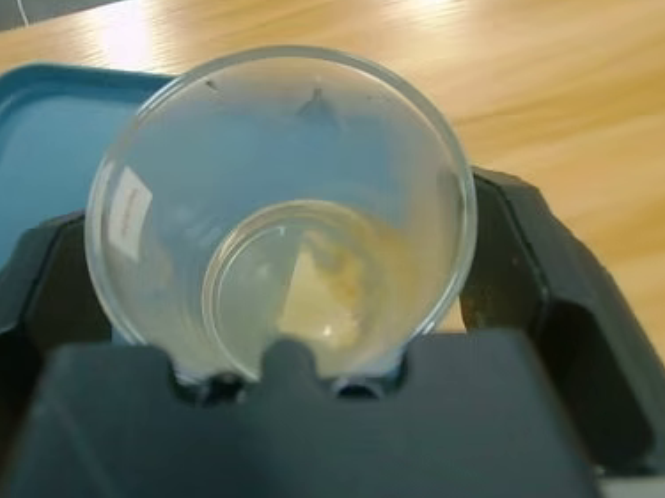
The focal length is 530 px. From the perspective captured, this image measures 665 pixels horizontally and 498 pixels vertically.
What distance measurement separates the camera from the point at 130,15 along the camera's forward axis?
11.40 inches

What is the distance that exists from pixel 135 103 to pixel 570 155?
0.213 m

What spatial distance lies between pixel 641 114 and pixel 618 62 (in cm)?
3.0

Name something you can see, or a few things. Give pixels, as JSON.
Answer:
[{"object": "glass", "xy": [281, 218]}]

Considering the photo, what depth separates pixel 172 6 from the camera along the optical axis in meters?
0.291

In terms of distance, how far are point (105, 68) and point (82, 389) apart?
0.252 m

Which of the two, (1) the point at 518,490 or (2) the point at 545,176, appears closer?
(1) the point at 518,490

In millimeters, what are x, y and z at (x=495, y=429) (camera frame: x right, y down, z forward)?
(15, 17, 52)

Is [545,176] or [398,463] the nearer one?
[398,463]

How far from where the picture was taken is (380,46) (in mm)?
277

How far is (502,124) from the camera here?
0.259m

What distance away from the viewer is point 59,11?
1.277m

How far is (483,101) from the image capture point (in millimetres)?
263

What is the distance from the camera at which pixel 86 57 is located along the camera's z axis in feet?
0.917

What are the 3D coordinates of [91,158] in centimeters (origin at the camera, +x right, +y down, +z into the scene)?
(-12.2, -4.6, 25.4)

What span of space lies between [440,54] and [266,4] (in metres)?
0.100

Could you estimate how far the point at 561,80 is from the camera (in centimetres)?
26.6
